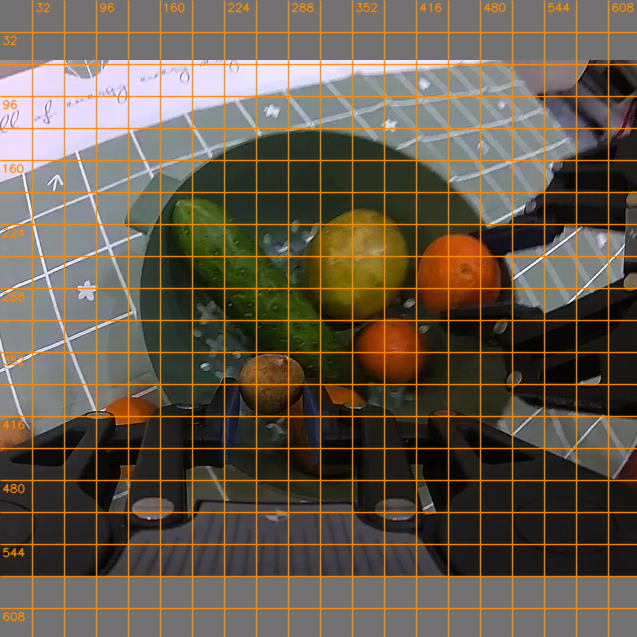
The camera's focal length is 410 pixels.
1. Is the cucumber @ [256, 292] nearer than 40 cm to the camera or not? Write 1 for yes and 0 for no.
1
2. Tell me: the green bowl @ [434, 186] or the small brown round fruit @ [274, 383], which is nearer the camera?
the small brown round fruit
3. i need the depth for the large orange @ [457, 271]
around 19.7 cm
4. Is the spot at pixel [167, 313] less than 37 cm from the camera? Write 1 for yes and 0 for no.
1
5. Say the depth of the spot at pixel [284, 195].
around 24.5 cm
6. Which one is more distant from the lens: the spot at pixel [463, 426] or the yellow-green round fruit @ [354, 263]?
the yellow-green round fruit @ [354, 263]
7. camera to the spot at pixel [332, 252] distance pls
around 22.4 cm
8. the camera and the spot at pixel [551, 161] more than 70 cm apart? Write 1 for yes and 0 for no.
0
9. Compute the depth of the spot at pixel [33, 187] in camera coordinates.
around 24.5 cm
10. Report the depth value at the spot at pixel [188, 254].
around 18.7 cm
